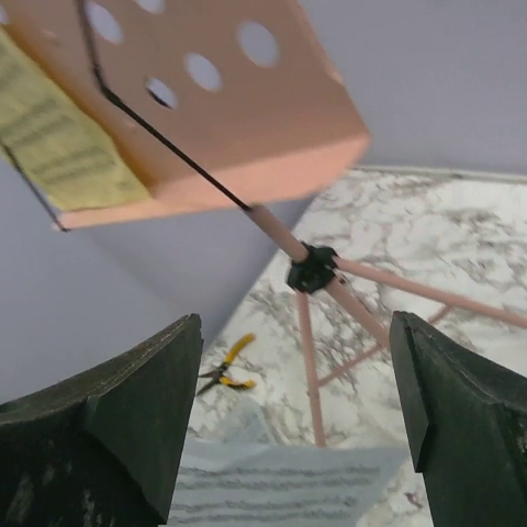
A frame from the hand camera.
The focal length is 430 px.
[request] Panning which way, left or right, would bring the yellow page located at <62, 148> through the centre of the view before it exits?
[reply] left
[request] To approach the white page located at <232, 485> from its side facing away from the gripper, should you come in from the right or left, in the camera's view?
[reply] left
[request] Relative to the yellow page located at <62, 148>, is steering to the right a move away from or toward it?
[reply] away from
